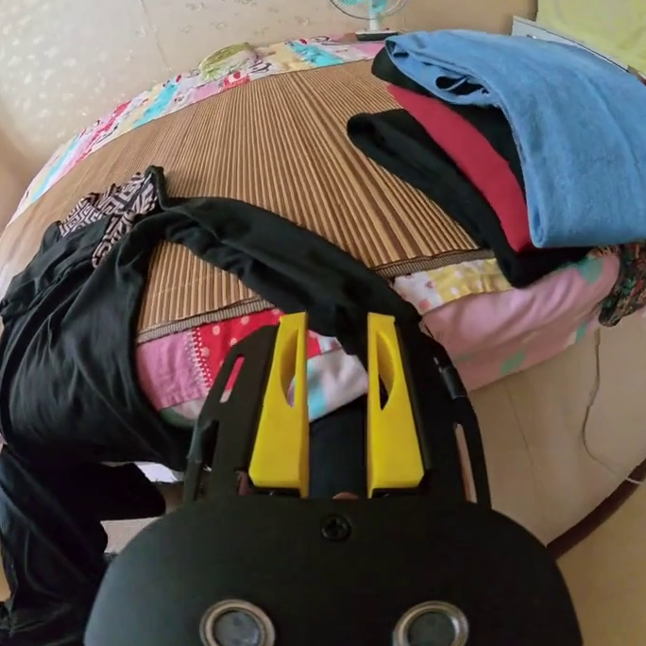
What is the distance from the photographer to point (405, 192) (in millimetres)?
339

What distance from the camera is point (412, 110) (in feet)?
1.118

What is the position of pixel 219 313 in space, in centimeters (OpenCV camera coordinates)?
(-11.1, -1.1, 27.4)

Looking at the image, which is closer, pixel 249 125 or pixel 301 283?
pixel 301 283

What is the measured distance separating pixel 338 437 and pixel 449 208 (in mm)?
317

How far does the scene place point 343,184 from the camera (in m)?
0.353

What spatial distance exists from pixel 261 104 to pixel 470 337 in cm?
75.7

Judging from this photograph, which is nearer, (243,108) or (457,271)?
(457,271)

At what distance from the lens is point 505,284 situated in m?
0.259

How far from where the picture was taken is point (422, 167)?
0.319 meters

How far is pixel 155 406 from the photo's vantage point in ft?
0.895

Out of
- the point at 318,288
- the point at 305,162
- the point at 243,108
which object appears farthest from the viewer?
the point at 243,108

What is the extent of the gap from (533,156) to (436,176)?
0.182 meters

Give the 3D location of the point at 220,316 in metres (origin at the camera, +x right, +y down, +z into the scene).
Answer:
(-0.110, -0.007, 0.272)

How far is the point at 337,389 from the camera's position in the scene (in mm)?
269

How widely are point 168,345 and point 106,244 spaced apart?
0.853 feet

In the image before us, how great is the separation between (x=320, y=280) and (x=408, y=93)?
1.276 feet

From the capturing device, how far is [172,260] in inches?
12.66

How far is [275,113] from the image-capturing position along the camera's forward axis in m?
0.515

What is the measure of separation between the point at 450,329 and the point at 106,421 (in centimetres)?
44.4

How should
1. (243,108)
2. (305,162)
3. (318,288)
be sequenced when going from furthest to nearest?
(243,108) → (305,162) → (318,288)

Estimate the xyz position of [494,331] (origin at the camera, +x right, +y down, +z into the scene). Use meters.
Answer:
(0.198, 0.009, 0.268)

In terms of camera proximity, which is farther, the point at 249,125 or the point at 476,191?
the point at 249,125
